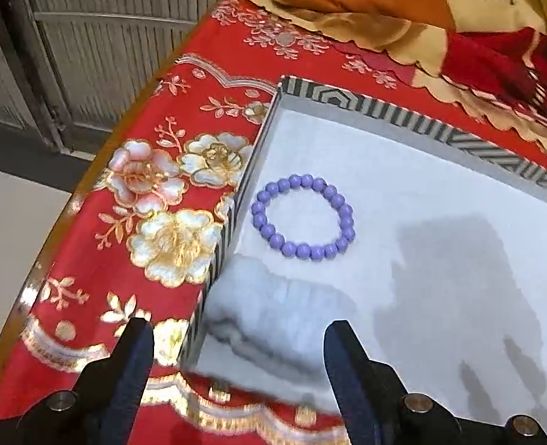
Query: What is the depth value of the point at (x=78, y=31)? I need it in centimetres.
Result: The depth is 81.0 centimetres.
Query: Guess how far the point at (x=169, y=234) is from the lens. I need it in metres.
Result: 0.250 metres or so.
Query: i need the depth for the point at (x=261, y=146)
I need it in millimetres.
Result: That's 262 millimetres.
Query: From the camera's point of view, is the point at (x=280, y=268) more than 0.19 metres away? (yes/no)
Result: yes
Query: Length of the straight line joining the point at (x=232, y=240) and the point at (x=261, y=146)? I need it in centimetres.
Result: I'd say 7.0 centimetres.
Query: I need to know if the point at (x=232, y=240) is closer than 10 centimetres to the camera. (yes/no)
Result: no
